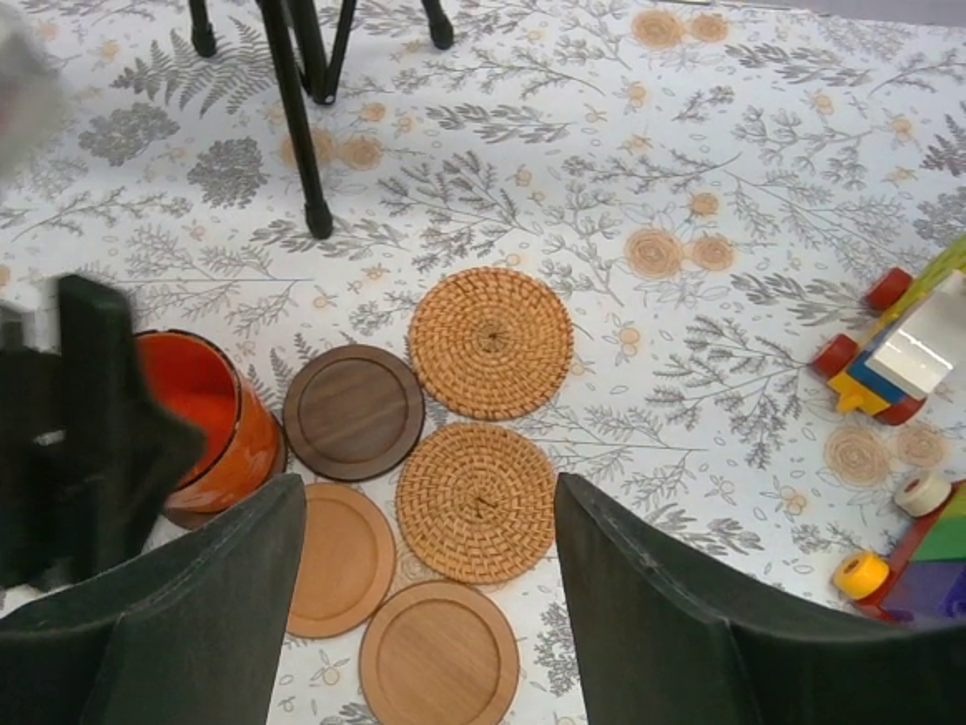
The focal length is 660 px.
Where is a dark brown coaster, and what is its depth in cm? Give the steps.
Pixel: (354, 411)
Edges: (304, 461), (403, 363)
Apparent size = sqrt((403 - 304)^2 + (461 - 363)^2) = 139 px
Physical size: about 8.8 cm
Depth = focal length * physical size / apparent size = 660 * 8.8 / 139 = 41.8 cm
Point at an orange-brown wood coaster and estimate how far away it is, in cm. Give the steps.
Pixel: (351, 552)
Edges: (335, 635), (355, 492)
Apparent size = sqrt((355 - 335)^2 + (635 - 492)^2) = 144 px
Physical size: about 8.3 cm
Depth = focal length * physical size / apparent size = 660 * 8.3 / 144 = 38.0 cm
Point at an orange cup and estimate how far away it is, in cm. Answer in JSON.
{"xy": [192, 374], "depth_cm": 36.7}
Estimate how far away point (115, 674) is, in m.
0.063
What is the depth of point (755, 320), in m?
0.431
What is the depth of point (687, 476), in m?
0.400
